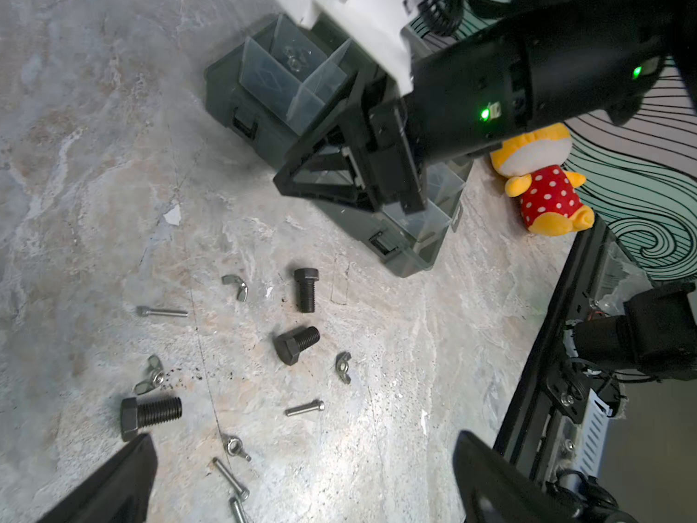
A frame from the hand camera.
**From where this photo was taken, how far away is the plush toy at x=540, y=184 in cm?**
About 50.9 centimeters.

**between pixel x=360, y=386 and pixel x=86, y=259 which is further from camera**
Pixel x=360, y=386 is further away.

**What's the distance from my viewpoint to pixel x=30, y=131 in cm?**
Estimated at 23.7 centimeters.

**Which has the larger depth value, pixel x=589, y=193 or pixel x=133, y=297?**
Pixel x=589, y=193 is the farther one.

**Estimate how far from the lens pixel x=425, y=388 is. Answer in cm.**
I'd say 34.9 centimeters.

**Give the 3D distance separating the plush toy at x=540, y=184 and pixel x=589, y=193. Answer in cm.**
approx 23.1 centimeters

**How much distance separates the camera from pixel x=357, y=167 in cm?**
Close to 19.9 centimeters.

